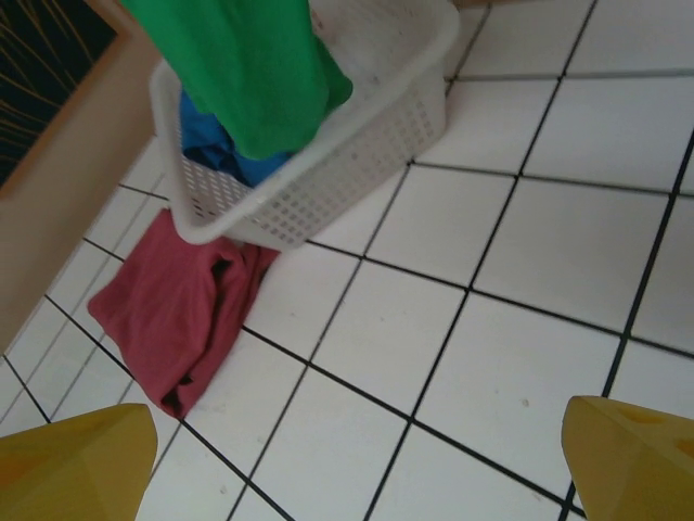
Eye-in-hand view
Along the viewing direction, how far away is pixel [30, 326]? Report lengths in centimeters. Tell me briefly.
Maybe 61.7 cm.

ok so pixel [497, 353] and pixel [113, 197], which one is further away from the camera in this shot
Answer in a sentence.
That would be pixel [113, 197].

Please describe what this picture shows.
The picture shows a white basket containing blue fabric on a white tiled floor, with a green cloth hanging over it, a red cloth lying beside it, and yellow gripper fingers at the lower edges.

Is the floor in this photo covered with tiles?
Yes, it is tiled.

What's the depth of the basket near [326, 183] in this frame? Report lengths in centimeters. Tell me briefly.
Roughly 34.4 cm from the viewpoint.

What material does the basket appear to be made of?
The basket appears to be made of plastic.

